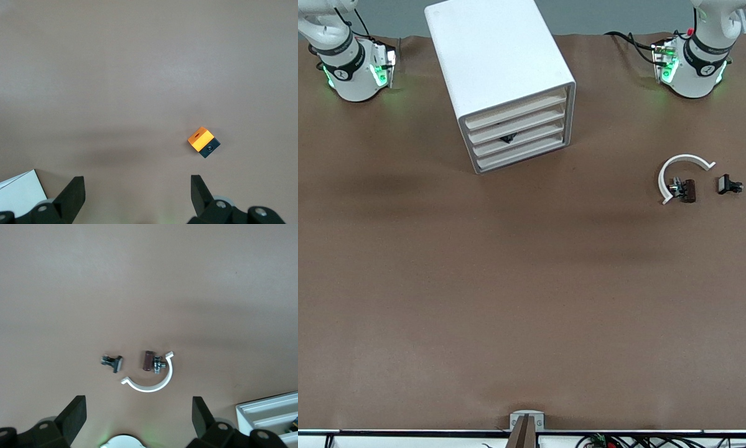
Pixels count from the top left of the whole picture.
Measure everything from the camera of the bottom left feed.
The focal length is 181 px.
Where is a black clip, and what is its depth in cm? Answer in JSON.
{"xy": [112, 361], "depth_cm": 58.8}
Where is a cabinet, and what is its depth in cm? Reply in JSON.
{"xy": [267, 414], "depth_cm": 64.5}
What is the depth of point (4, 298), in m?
0.54
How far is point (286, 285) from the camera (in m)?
0.54
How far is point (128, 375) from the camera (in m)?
0.62
